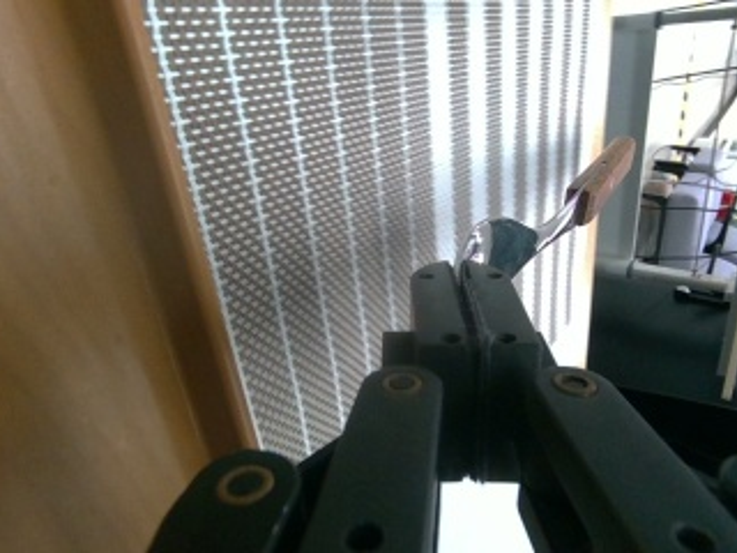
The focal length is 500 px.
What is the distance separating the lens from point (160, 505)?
9.0 centimetres

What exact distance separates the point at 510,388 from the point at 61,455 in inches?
2.69

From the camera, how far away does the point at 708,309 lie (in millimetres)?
1790

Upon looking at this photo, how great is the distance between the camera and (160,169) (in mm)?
72

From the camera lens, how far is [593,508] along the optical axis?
0.170ft

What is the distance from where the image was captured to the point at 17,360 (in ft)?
0.224

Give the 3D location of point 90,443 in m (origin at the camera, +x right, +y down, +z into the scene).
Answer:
(-0.041, 0.025, 0.078)

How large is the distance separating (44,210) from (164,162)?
0.051 feet

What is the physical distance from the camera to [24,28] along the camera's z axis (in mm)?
60

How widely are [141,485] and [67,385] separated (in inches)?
0.92

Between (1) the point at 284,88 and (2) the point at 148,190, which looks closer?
(2) the point at 148,190

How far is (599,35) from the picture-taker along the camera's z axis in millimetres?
233

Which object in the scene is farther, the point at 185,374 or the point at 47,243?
the point at 185,374

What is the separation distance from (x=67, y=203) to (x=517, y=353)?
0.068 m

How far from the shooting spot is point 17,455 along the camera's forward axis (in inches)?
2.80

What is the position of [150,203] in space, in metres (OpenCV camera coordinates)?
(-0.031, -0.010, 0.074)

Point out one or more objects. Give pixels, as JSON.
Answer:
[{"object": "spoon", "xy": [500, 245]}]
